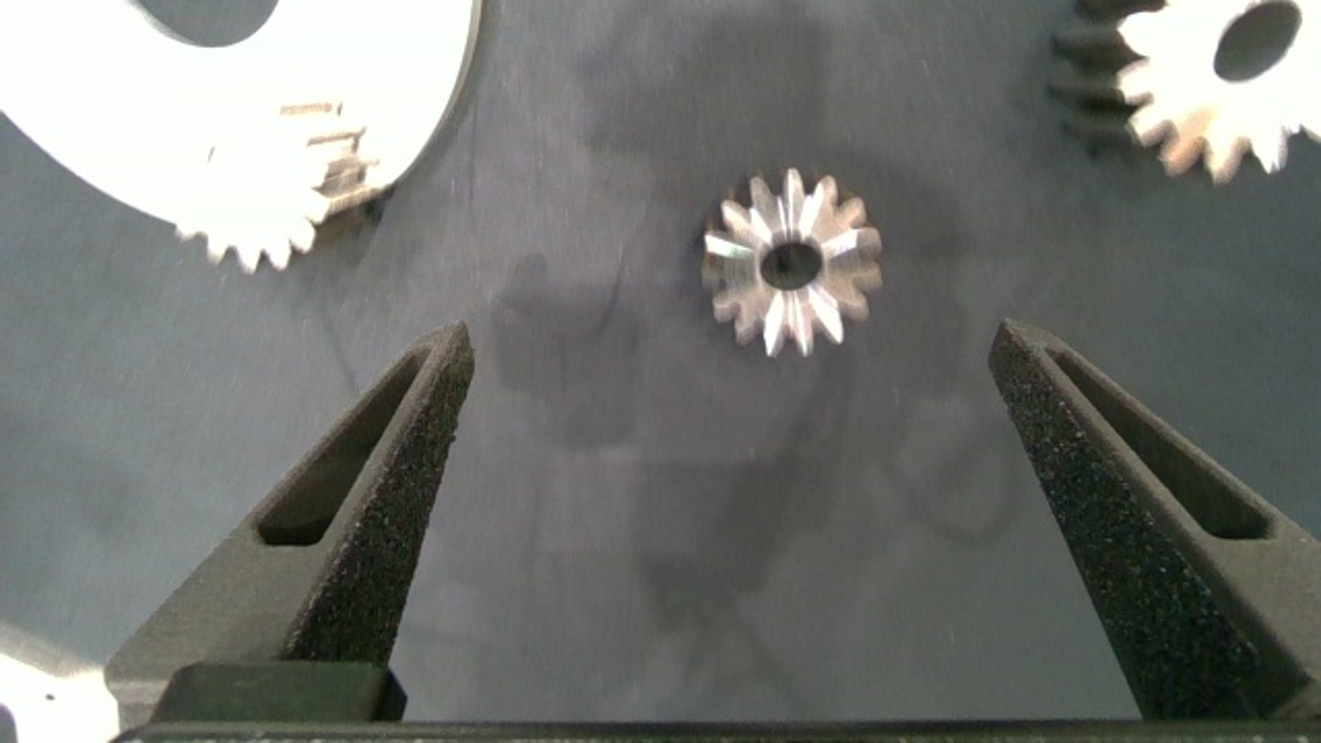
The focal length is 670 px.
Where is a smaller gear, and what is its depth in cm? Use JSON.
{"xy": [791, 267], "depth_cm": 16.3}
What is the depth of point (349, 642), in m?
0.077
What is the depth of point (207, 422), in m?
0.217
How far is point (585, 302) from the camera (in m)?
0.191
